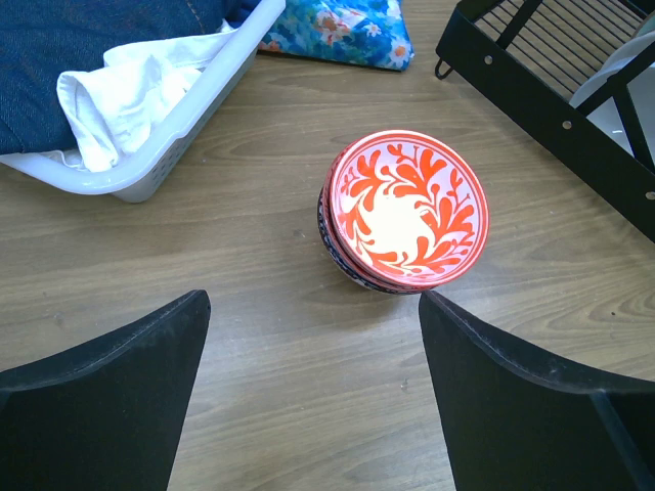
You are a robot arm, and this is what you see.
[INFO] range to the red patterned bowl at pixel (407, 202) from gripper tips: 7.6 inches
[INFO] the white basket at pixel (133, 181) left-right relation to gripper: left
[INFO] the white basket depth along approach from the gripper tips: 3.9 inches
